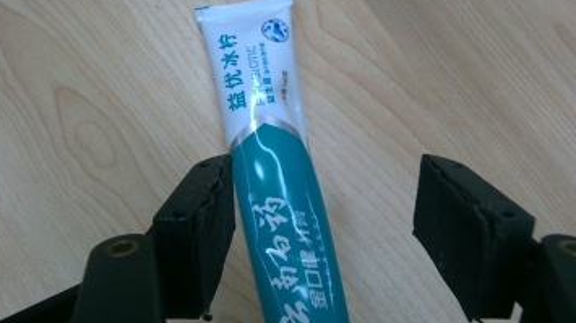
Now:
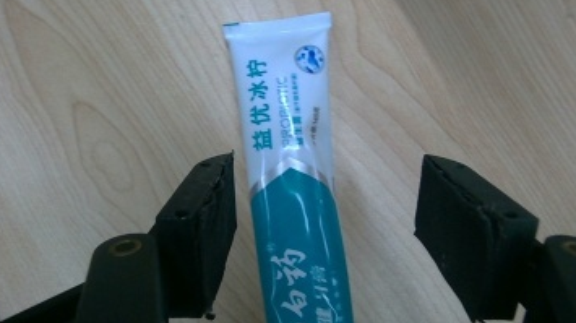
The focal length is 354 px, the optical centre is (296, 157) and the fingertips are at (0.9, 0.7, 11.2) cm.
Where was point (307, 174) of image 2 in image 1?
[281, 128]
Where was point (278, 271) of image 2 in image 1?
[260, 219]
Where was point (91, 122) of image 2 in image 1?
[73, 105]
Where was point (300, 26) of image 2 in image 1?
[265, 5]
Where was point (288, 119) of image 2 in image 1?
[259, 80]
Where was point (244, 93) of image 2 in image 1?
[217, 64]
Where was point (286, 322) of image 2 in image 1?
[271, 267]
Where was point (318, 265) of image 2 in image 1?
[299, 210]
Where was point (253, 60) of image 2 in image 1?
[224, 35]
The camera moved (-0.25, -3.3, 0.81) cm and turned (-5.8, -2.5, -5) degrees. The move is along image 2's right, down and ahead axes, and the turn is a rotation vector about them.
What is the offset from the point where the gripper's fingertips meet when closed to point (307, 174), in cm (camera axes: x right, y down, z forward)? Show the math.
In image 1: (281, 128)
Lens distortion: small
Corrected for the turn = (281, 128) rotated by (5.8, 2.5, 5) degrees = (301, 91)
Disparity in y = 91 − 174 = -83 px
Pixels from centre = 91 − 157 = -66 px
Depth = (focal length × move down − pixels from centre × move ahead) ÷ disparity = (354 × (-3.3) − (-66) × 0.81) ÷ (-83) = (-1168.2 − (-53.46)) ÷ (-83) = -1114.74 ÷ (-83) = 13.4 cm
Right of the camera = (x − centre x) × depth ÷ focal length = (307 − 296) × 13.4 ÷ 354 = 0.4 cm
Down from the camera = (y − centre y) × depth ÷ focal length = (174 − 157) × 13.4 ÷ 354 = 0.6 cm
Offset = (right, down, depth) − fingertips = (0.4, 0.6, 13.4) − (0.9, 0.7, 11.2) = (-0.5, -0.1, 2.2) cm
Is that point where the fingertips would close? no
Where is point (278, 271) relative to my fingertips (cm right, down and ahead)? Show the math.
In image 1: (260, 219)
Lens distortion: small
Corrected for the turn = (260, 219) rotated by (5.8, 2.5, 5) degrees = (272, 180)
Disparity in y = 180 − 271 = -91 px
Pixels from centre = 180 − 157 = 23 px
Depth = (focal length × move down − pixels from centre × move ahead) ÷ disparity = (354 × (-3.3) − 23 × 0.81) ÷ (-91) = (-1168.2 − 18.63) ÷ (-91) = -1186.83 ÷ (-91) = 13.0 cm
Right of the camera = (x − centre x) × depth ÷ focal length = (278 − 296) × 13.0 ÷ 354 = -0.7 cm
Down from the camera = (y − centre y) × depth ÷ focal length = (271 − 157) × 13.0 ÷ 354 = 4.2 cm
Offset = (right, down, depth) − fingertips = (-0.7, 4.2, 13.0) − (0.9, 0.7, 11.2) = (-1.6, 3.5, 1.8) cm
Is that point where the fingertips would close? no
